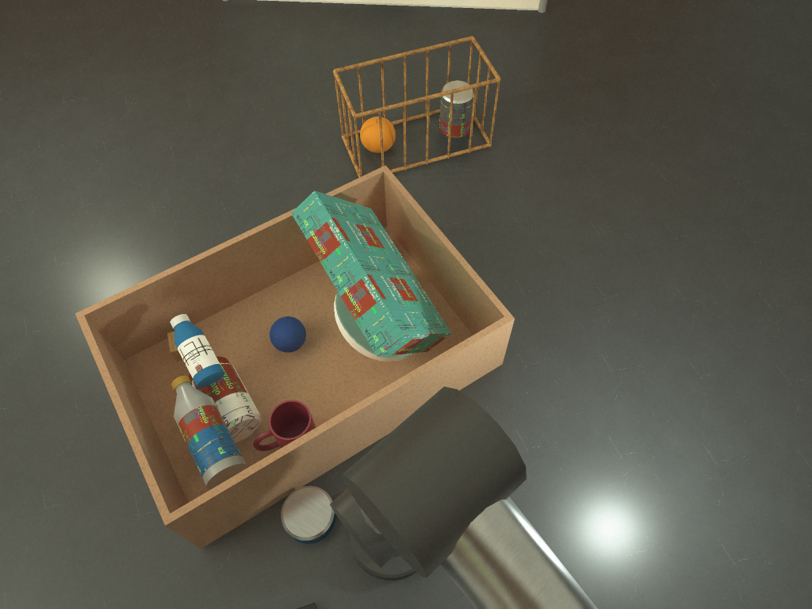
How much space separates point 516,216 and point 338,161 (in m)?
0.42

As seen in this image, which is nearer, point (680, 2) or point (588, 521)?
point (588, 521)

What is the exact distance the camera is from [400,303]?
1.01 m

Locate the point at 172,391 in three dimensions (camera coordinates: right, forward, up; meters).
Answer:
(-0.424, 1.149, -0.158)

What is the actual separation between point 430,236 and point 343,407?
0.34 metres

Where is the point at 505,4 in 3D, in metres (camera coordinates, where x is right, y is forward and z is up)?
(0.271, 1.724, 0.817)

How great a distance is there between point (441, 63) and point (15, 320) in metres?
1.13

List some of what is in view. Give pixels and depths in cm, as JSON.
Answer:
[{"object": "box", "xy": [370, 276], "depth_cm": 98.7}, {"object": "ball", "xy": [287, 334], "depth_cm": 113.6}]

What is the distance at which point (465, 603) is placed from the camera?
38.02 inches

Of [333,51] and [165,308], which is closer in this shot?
[165,308]

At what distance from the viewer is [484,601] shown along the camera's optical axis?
51.6 centimetres

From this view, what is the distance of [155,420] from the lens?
3.676ft

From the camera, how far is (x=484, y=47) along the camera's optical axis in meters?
1.64

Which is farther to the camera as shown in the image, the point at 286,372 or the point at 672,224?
the point at 672,224

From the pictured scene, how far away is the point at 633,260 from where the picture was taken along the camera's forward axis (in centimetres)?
128.9

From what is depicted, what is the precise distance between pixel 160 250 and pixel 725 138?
128.5 cm

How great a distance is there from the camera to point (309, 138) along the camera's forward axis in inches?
58.21

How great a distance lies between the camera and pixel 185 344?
40.90 inches
